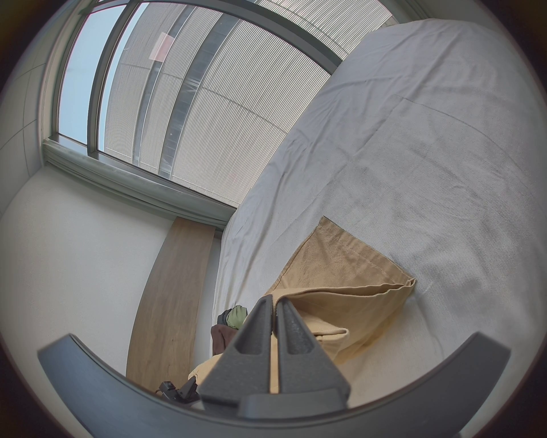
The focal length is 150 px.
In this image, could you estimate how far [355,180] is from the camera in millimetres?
299

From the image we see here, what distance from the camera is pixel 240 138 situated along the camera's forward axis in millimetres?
986

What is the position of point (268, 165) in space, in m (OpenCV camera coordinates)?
(-0.026, -0.347, 0.931)

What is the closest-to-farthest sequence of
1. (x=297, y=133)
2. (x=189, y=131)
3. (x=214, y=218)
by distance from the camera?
(x=297, y=133), (x=189, y=131), (x=214, y=218)

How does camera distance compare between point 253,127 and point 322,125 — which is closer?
point 322,125

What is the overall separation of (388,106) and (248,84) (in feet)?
2.927

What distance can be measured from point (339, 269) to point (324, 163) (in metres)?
0.313

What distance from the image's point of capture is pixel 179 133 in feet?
2.945

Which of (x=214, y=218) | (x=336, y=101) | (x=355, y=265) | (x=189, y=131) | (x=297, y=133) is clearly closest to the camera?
(x=355, y=265)

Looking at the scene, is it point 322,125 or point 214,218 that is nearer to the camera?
point 322,125

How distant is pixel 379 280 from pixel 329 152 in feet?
1.244

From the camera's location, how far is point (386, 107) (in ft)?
0.846

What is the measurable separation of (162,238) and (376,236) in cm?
142.4

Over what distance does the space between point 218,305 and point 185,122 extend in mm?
1248

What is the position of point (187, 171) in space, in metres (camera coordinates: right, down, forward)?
(-0.711, -0.393, 1.100)

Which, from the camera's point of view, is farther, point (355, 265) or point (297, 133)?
point (297, 133)

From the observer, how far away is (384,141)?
25.1 cm

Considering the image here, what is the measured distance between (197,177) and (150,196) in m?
0.431

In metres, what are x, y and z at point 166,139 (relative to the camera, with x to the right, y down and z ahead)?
(-0.835, -0.622, 0.912)

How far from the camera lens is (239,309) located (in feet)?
1.641

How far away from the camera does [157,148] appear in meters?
0.946

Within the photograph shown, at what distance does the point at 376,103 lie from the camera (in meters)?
0.289

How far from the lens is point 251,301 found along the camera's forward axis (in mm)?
495
